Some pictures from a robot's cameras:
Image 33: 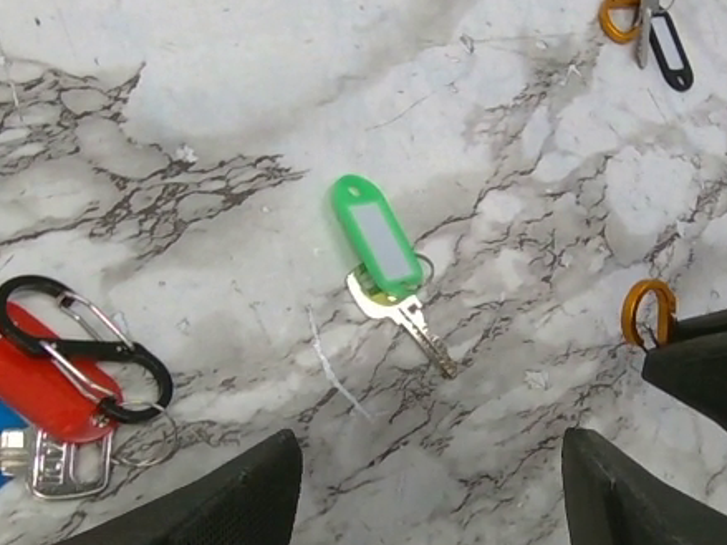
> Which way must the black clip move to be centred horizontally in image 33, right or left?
Right
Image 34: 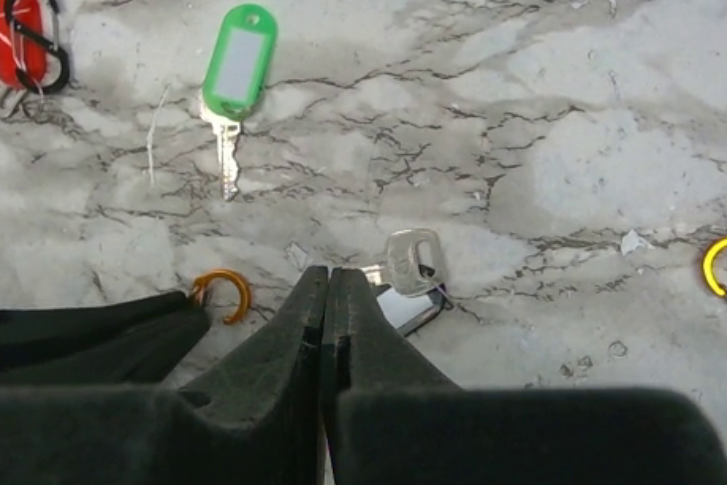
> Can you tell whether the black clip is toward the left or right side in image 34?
Left
